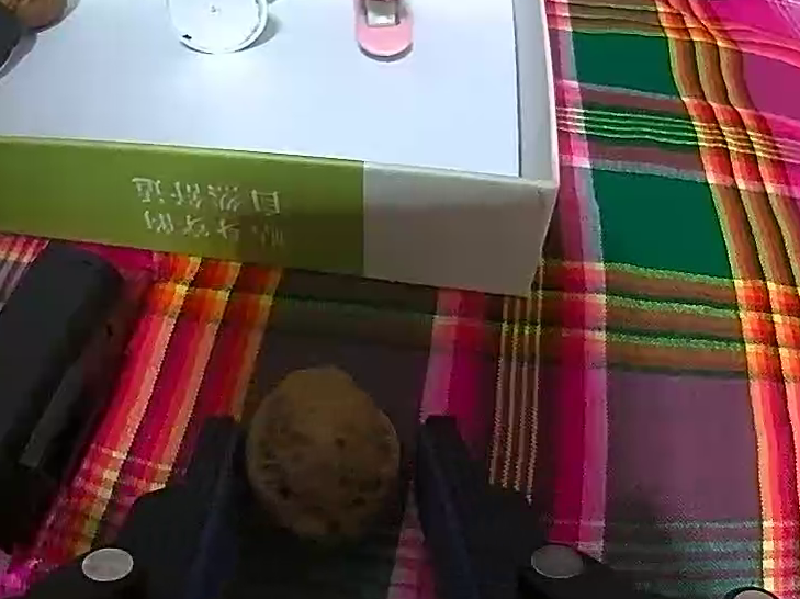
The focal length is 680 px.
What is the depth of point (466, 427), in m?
0.130
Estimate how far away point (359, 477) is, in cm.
10.2
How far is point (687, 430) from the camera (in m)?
0.125
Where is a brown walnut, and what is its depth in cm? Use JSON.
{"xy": [323, 463], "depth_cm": 10.1}
